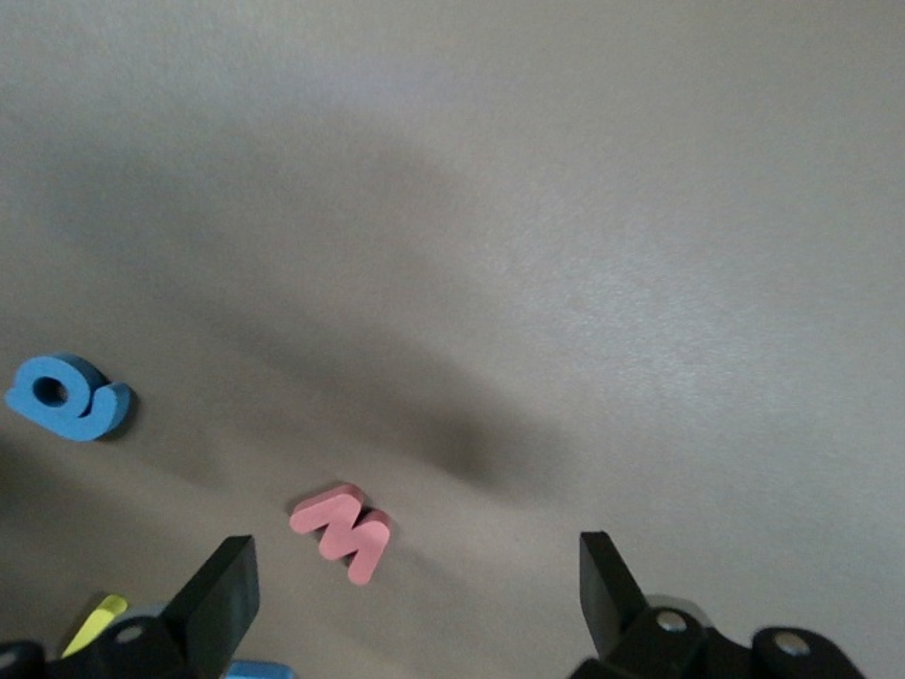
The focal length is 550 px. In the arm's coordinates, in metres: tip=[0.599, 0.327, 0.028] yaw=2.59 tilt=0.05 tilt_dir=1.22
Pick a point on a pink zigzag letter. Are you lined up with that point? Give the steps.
Pink zigzag letter: pixel (334, 509)
Spot straight below the gripper: (423, 493)
Gap right in the image ≈ -0.030 m
Gap up in the image ≈ -0.001 m
Image right, in the arm's axes = (cos(yaw), sin(yaw)) = (cos(2.59), sin(2.59)) = (-0.852, 0.524)
Image up, in the arm's axes = (-sin(yaw), cos(yaw)) = (-0.524, -0.852)
Move = gap right × image right + gap up × image up = -0.030 × (-0.852, 0.524) + (-0.001) × (-0.524, -0.852) = (0.026, -0.015) m
Target = tip + move = (0.599, 0.327) + (0.026, -0.015) = (0.625, 0.312) m
Length of the move = √(0.026² + (-0.015)²) = 0.030 m
Lined up (within 0.02 m)? 0.030 ≥ 0.02, so no
